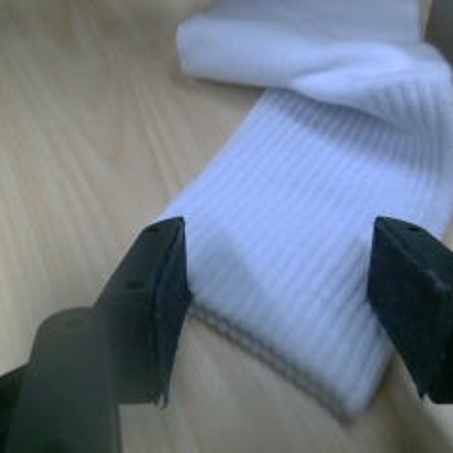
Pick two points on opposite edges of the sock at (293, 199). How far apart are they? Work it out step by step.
True span ≈ 7.6 cm
Edge pixels: (186, 189), (449, 214)
Span in pixels = √((449 − 186)² + (214 − 189)²) = 264 px
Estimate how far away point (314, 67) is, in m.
0.13
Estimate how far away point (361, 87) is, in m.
0.12
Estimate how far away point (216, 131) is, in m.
0.14
